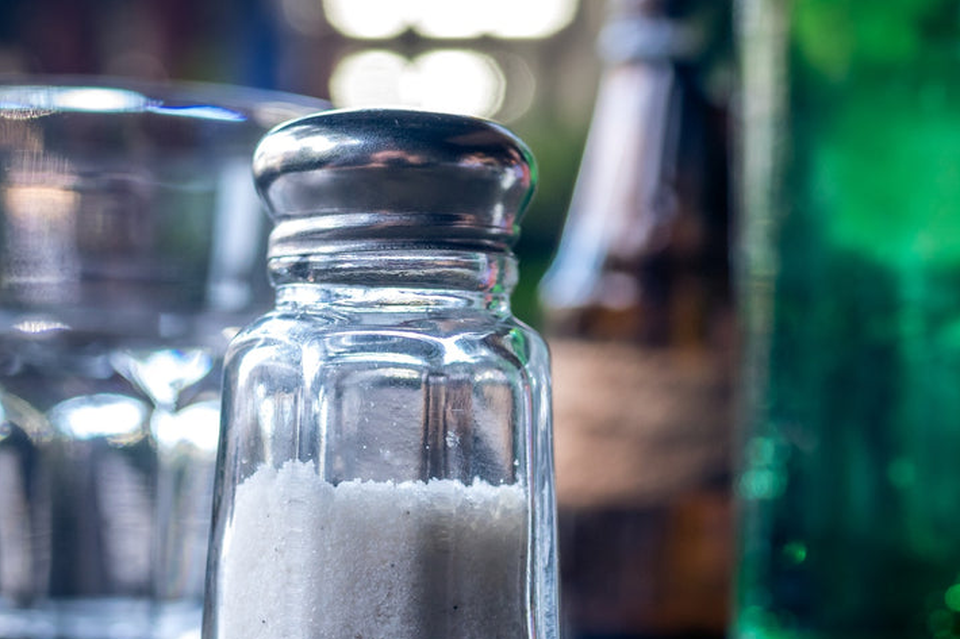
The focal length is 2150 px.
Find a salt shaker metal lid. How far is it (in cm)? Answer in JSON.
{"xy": [391, 181], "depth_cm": 28.2}
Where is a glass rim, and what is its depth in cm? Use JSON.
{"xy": [58, 100], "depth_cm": 35.4}
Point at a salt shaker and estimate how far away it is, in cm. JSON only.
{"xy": [386, 514], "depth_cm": 28.0}
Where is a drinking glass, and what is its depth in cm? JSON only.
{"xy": [43, 380], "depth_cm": 36.4}
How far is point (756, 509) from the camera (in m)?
0.395
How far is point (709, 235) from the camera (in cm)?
47.3
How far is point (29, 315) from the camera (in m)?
0.359
